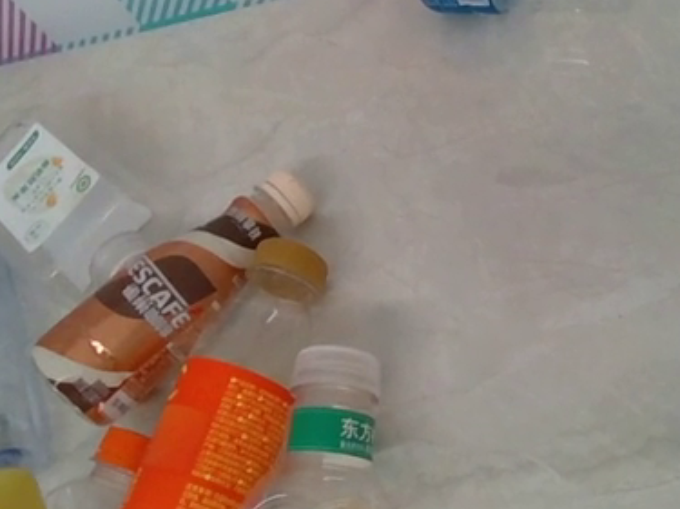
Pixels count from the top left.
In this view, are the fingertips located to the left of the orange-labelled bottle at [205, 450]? No.
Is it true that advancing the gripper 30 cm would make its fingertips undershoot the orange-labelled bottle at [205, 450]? No.
